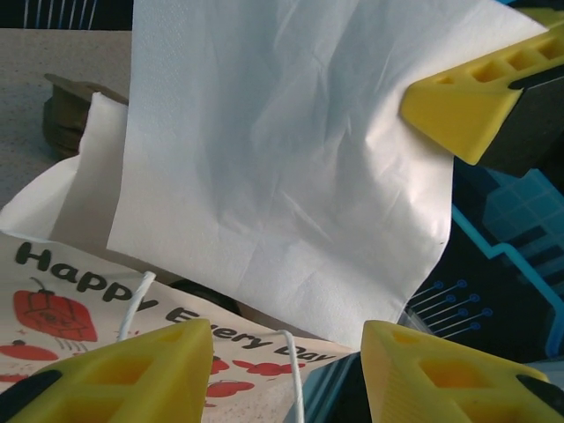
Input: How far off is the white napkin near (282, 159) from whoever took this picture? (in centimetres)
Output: 17.8cm
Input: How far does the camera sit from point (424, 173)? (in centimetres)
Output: 16.0cm
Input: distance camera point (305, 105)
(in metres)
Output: 0.161m
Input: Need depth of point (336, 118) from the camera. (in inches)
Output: 6.1in
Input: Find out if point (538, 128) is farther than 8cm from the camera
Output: yes
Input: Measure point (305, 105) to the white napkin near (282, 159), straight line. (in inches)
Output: 1.2in
